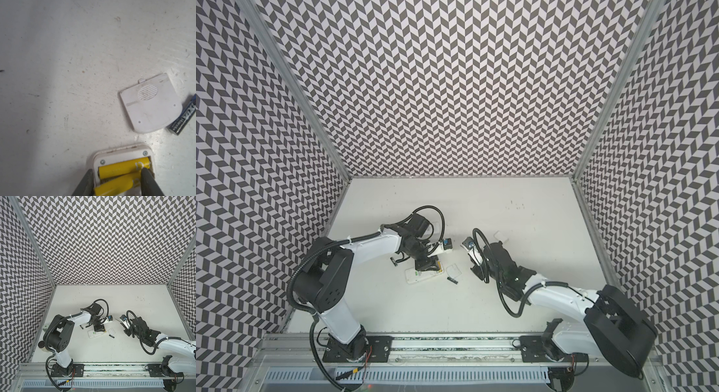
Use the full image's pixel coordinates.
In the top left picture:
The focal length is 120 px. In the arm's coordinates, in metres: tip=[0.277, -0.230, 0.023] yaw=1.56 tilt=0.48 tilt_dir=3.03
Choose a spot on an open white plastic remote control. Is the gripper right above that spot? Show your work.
Open white plastic remote control: pixel (123, 155)
Spot straight below the gripper: (112, 174)
Offset right in the image ≈ 0.008 m
Offset up in the image ≈ 0.015 m
Image right, in the arm's axes = (cos(yaw), sin(yaw)) = (cos(1.56), sin(1.56)) = (0.011, 1.000)
Image up, in the arm's axes = (-sin(yaw), cos(yaw)) = (-1.000, 0.011)
Move = offset right · image right + offset up · image up = 0.008 · (0.011, 1.000) + 0.015 · (-1.000, 0.011) = (-0.015, 0.008) m
Goal = tip + move = (0.277, -0.230) + (-0.015, 0.008) = (0.262, -0.222) m
Length of the move = √((-0.015)² + 0.008²) = 0.017 m
Lined up (within 0.02 m)? 0.017 < 0.02, so yes
